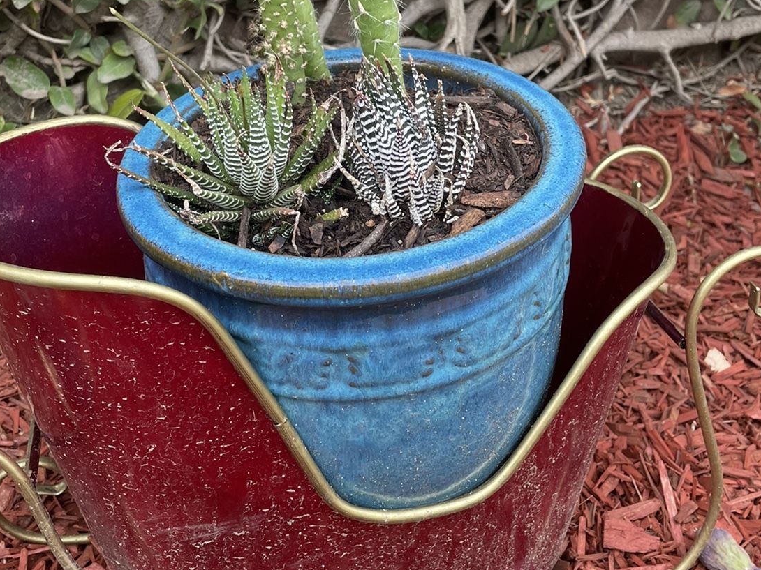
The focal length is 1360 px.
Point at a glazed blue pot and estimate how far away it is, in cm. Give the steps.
Position in the image: (396, 316)
Edges: (151, 280), (561, 312)
Size in the image = √((561 − 151)² + (312 − 280)²) = 411 px
True size ≈ 17.3 cm
Distance = focal length × true size / size in the image = 1360 × 17.3 / 411 = 57.2 cm
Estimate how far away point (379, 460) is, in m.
0.594
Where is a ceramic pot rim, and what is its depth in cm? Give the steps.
Position in the image: (387, 265)
Edges: (145, 253), (584, 169)
Size in the image = √((584 − 145)² + (253 − 169)²) = 447 px
True size ≈ 18.3 cm
Distance = focal length × true size / size in the image = 1360 × 18.3 / 447 = 55.7 cm
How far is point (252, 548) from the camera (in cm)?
60.5
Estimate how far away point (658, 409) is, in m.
0.825
